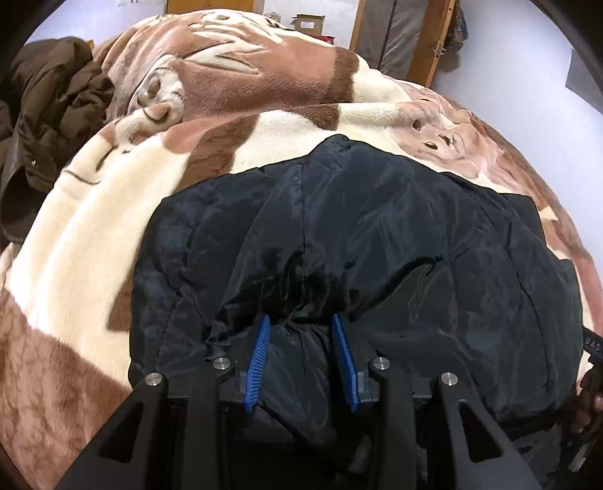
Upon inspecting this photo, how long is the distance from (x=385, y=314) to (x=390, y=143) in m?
0.348

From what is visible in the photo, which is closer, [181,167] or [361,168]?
[361,168]

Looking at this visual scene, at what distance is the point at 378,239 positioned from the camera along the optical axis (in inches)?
4.45

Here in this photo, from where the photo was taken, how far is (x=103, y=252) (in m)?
0.160

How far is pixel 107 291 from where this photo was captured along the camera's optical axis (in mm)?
143

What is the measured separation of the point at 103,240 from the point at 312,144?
0.274 meters

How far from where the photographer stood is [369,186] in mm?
126

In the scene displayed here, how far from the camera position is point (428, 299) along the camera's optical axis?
104 mm

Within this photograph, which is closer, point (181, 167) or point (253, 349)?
point (253, 349)

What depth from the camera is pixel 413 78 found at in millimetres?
1721

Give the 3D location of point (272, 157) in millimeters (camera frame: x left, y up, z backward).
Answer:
(30, 119, -255)

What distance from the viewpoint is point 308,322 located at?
109 millimetres

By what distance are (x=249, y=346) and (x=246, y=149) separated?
24.8cm

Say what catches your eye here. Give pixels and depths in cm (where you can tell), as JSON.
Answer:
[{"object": "plush brown-and-cream blanket", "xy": [113, 226], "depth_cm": 17.6}, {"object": "black jacket", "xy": [377, 234], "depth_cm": 11.4}, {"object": "brown coat", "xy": [49, 124]}]

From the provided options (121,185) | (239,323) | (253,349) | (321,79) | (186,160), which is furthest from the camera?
(321,79)

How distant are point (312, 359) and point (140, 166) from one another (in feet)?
0.909

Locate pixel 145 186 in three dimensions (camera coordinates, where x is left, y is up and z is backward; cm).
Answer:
(17.2, 8.1, -21.1)

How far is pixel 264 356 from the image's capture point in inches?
3.64
